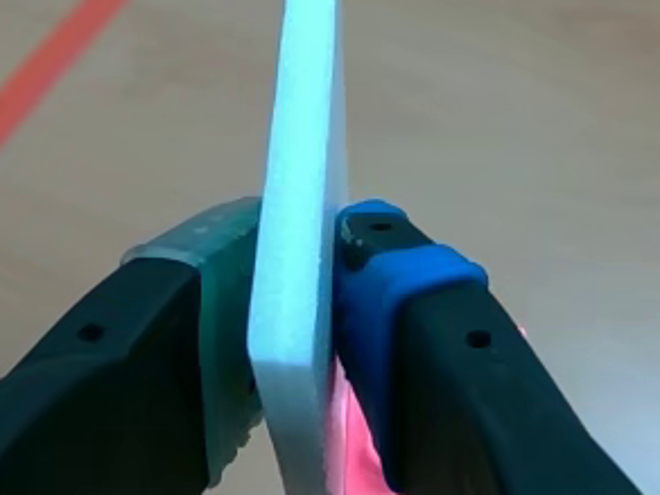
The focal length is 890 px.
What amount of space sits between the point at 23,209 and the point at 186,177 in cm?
6.4

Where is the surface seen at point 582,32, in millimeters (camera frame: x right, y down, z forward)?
(130, -111, 446)

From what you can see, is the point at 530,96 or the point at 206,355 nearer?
the point at 206,355

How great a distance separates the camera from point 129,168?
37.4 cm

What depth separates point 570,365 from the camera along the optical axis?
0.320 m

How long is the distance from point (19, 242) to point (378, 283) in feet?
0.905

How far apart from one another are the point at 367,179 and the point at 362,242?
10.54 inches

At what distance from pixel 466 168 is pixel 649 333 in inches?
4.14

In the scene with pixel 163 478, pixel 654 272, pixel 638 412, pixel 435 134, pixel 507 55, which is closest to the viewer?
pixel 163 478

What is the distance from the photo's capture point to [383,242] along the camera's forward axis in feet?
0.355

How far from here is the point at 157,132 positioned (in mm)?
387

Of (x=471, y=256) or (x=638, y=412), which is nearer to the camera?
(x=638, y=412)

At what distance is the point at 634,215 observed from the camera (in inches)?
14.48

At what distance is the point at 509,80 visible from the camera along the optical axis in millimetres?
421

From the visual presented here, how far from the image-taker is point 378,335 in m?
0.100

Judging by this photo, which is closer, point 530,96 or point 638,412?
point 638,412

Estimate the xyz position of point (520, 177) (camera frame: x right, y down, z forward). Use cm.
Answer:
(8.3, -3.0, 37.9)

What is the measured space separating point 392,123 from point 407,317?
0.309 m

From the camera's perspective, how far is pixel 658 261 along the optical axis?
0.353m

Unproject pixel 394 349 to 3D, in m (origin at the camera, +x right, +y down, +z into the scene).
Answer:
(0.007, 0.011, 0.100)

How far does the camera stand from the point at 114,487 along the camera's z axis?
0.089m

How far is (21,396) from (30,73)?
359mm

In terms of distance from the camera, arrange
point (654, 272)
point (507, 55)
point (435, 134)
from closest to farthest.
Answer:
point (654, 272), point (435, 134), point (507, 55)
